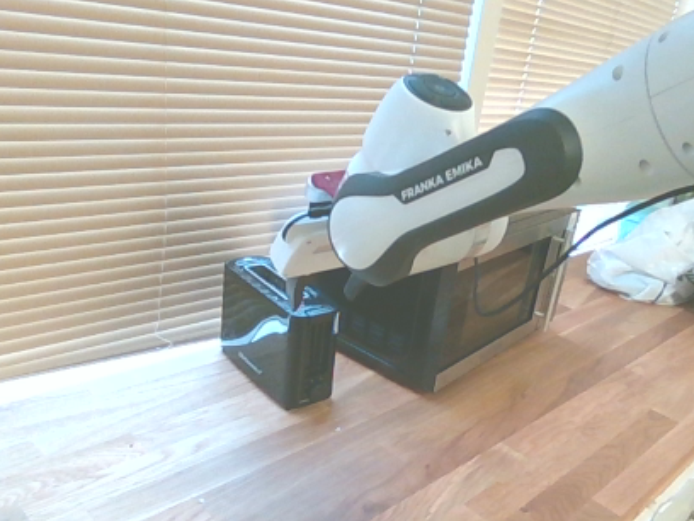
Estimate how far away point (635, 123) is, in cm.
43.4
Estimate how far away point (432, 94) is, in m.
0.62
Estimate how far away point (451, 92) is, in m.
0.63
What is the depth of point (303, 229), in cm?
70.8
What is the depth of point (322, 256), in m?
0.75
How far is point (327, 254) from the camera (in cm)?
75.4
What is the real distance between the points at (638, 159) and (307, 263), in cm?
40.4
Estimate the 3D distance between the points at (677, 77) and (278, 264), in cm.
45.9
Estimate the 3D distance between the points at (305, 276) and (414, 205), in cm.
28.6
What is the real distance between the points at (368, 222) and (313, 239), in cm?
16.4
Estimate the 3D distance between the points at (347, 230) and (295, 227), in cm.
14.3
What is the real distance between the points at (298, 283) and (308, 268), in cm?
4.8
